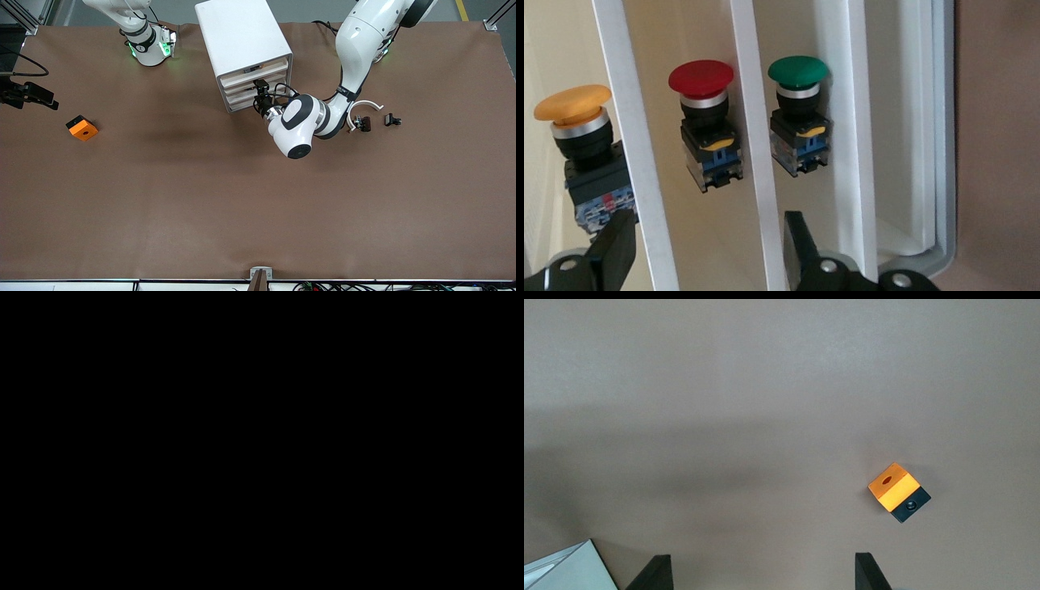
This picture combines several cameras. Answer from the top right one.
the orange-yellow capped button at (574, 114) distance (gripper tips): 8.9 centimetres
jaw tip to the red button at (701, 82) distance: 8.8 centimetres
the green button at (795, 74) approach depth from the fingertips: 8.6 centimetres
